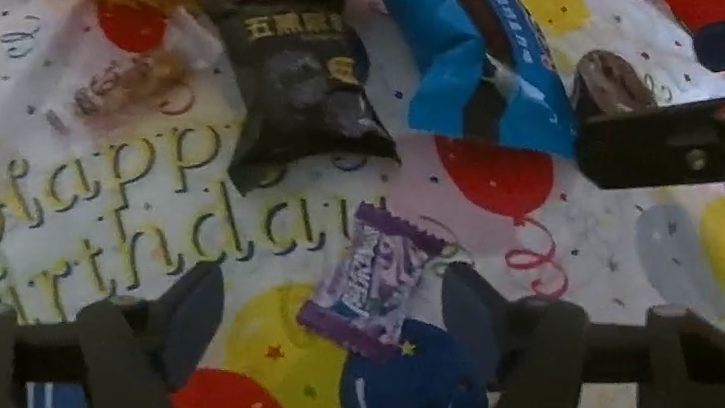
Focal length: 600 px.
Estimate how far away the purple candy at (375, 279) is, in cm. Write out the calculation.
Real size ≈ 4.0 cm
Endpoints: (340, 344), (407, 222)
Size in pixels = √((407 − 340)² + (344 − 222)²) = 139 px
Distance from the camera = focal length × real size ÷ size in pixels = 600 × 4.0 ÷ 139 = 17.3 cm
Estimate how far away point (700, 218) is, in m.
0.197
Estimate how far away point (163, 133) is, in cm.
19.8
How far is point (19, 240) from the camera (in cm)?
16.9
